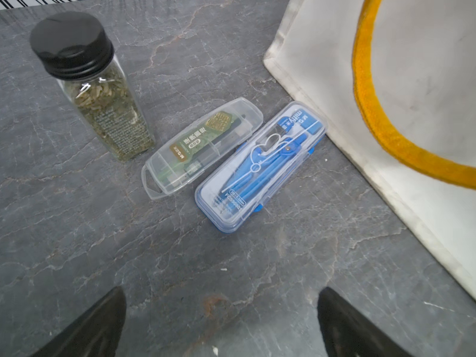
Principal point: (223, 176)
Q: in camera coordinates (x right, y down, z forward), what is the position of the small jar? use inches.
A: -3.5, -2.9, 4.6
